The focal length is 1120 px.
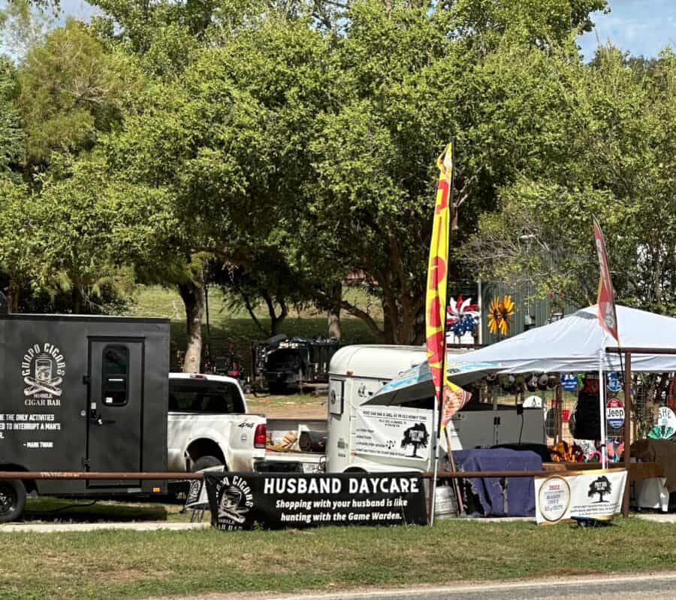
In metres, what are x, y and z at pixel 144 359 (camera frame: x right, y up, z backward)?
(-2.64, -0.81, -15.29)

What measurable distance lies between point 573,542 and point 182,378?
760 cm

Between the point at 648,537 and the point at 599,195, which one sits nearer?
the point at 648,537

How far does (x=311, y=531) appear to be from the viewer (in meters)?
13.1

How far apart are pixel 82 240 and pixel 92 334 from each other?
2074 cm

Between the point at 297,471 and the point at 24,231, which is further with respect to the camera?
the point at 24,231

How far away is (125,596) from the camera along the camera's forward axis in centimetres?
980

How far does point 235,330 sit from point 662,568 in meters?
53.4

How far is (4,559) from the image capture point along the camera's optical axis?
11.0 metres

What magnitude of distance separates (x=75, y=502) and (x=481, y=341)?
95.2 ft

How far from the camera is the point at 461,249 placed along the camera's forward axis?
33.2m

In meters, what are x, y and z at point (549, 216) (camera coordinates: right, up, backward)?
(4.42, 1.75, -23.38)

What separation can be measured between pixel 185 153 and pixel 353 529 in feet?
71.6

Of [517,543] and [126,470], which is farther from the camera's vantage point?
[126,470]

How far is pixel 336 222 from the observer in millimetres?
33125

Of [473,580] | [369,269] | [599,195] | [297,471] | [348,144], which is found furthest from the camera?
[369,269]

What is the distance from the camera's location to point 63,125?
145 feet

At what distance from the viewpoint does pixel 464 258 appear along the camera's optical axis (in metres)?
33.2

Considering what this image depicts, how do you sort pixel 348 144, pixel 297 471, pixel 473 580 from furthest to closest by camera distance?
pixel 348 144 > pixel 297 471 > pixel 473 580

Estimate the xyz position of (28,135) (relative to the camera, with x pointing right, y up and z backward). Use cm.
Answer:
(-1237, 655, -4466)

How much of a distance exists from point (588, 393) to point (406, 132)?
12887 millimetres

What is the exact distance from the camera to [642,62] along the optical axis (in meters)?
73.5

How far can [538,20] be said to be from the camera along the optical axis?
4944 cm
